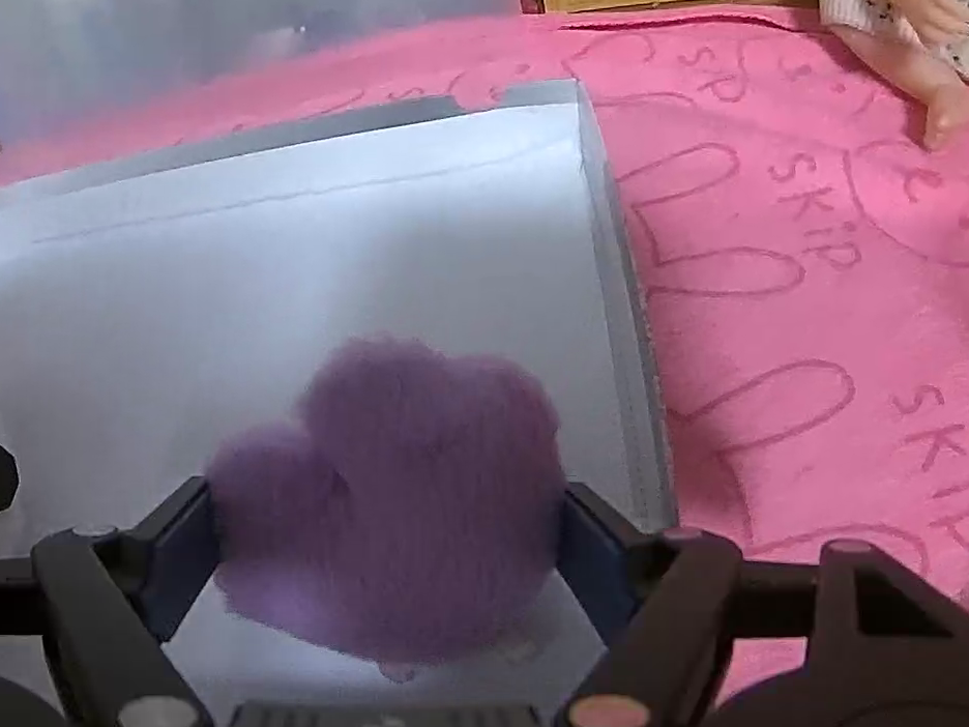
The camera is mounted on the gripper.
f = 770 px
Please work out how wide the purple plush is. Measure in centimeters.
About 6.0 cm
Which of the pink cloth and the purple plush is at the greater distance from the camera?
The pink cloth
